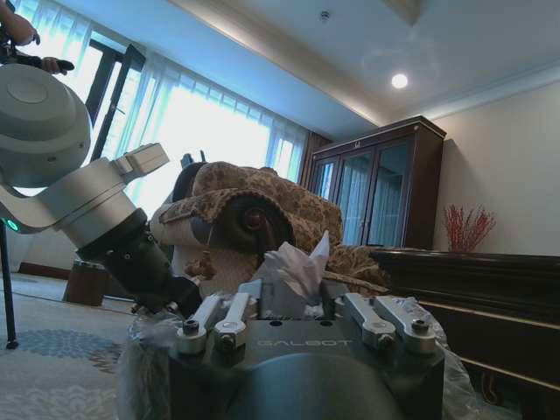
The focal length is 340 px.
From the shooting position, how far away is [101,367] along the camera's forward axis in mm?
1108

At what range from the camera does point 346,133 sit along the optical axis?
14.017ft

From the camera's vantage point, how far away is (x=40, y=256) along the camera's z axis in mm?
2958

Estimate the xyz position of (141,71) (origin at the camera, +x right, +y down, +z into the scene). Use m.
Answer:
(-1.384, -1.452, 3.487)

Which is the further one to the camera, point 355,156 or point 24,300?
point 355,156

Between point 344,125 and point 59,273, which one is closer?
point 59,273

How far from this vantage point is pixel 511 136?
2.816 m

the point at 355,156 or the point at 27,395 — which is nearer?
the point at 27,395

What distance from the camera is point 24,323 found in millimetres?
1424

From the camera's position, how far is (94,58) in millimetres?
3394

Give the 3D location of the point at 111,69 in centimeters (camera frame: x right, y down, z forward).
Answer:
(-167.5, -145.8, 345.1)

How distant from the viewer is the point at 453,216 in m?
2.791

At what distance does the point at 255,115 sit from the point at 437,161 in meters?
2.100

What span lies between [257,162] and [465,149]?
217.9cm

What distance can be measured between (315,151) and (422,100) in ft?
4.392

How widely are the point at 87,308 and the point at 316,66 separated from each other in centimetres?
289.2

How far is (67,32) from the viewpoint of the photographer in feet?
10.238

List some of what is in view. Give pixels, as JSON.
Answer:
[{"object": "crumpled white paper napkin", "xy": [293, 267]}]
